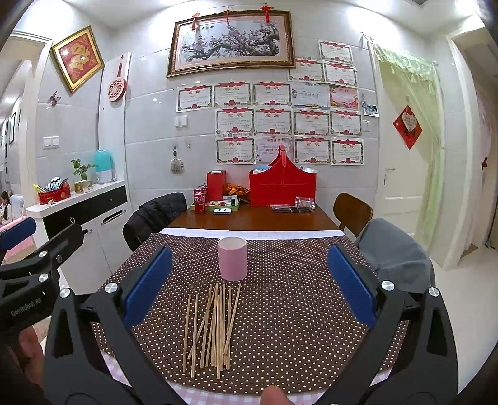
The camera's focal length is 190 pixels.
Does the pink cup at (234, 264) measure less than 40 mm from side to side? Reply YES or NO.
NO

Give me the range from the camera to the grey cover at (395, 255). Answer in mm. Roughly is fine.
about 502 mm

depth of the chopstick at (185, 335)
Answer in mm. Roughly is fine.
about 302 mm

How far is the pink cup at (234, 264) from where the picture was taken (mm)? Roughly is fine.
about 490 mm

